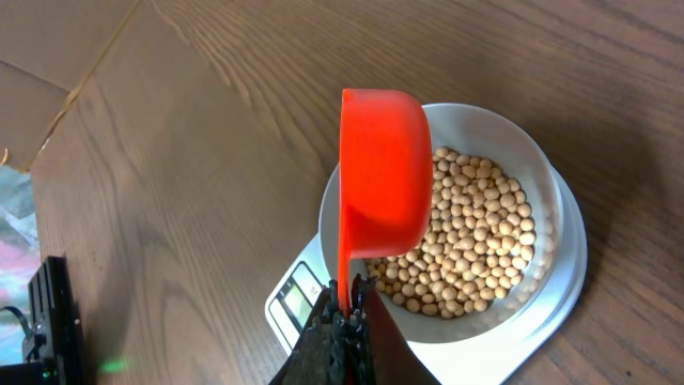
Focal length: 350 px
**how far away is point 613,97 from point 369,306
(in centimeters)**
Somewhere around 23 centimeters.

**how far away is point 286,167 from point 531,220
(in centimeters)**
Somewhere around 23 centimeters.

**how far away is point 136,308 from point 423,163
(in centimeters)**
Somewhere around 43 centimeters.

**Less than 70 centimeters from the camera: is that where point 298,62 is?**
Yes

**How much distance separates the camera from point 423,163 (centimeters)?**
11 centimeters or so.

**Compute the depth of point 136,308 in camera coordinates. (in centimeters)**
41 centimeters or so.

